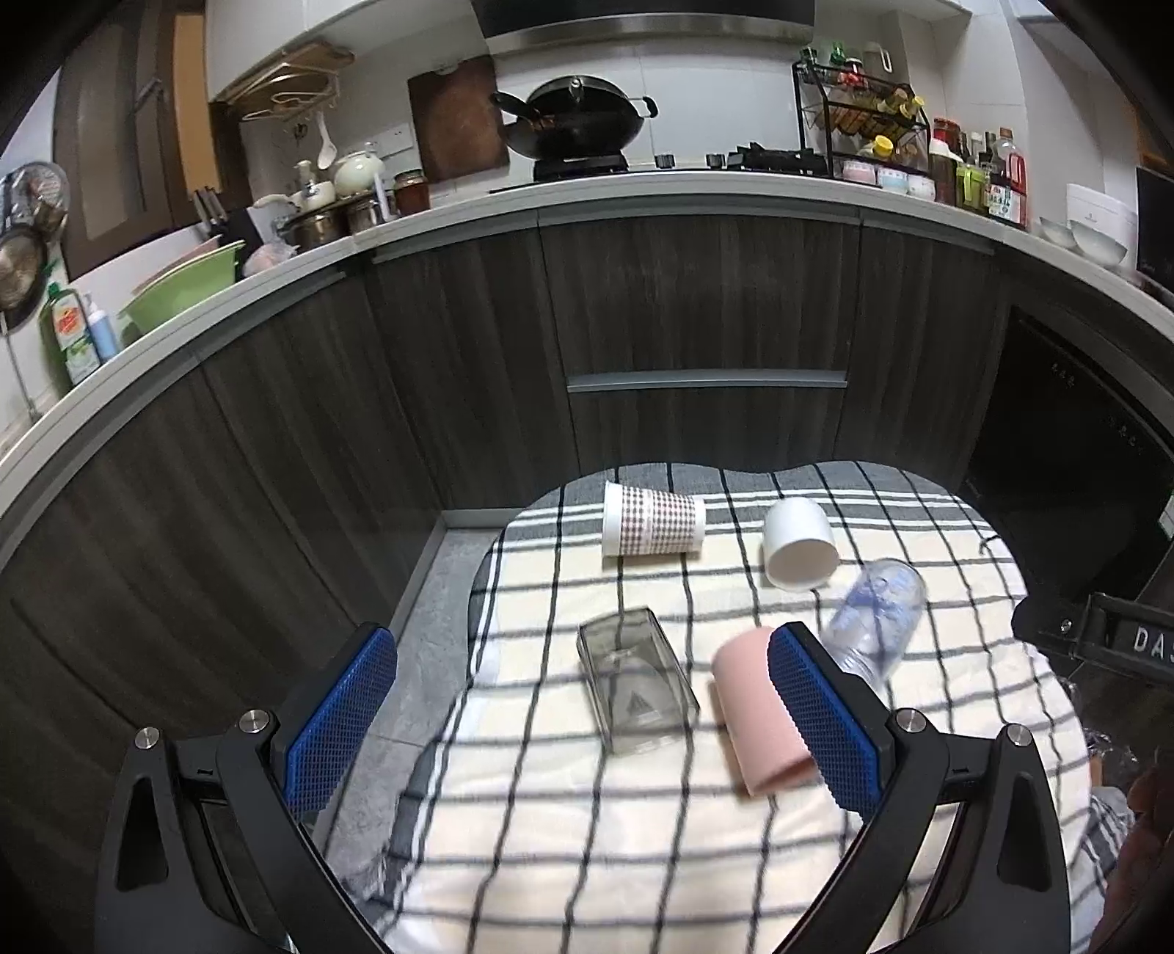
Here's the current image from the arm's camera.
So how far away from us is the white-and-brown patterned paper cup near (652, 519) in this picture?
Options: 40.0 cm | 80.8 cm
40.0 cm
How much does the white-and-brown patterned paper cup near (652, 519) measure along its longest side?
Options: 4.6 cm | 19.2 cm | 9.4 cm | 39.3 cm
9.4 cm
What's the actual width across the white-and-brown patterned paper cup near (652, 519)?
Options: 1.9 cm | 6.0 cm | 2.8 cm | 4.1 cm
6.0 cm
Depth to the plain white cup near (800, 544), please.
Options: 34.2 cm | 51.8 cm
34.2 cm
